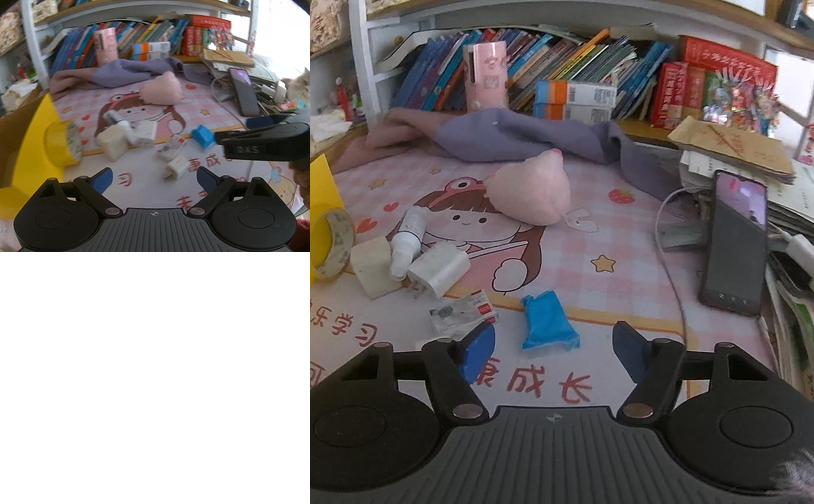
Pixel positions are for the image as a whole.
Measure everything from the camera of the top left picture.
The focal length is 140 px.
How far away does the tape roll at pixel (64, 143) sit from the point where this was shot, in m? around 0.197 m
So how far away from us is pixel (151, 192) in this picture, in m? around 0.215 m
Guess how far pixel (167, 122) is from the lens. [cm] around 32.6 cm
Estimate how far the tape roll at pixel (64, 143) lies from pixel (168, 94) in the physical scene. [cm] around 24.8 cm
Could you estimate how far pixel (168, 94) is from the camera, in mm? around 334 mm
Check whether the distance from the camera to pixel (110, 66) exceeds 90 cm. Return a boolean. false
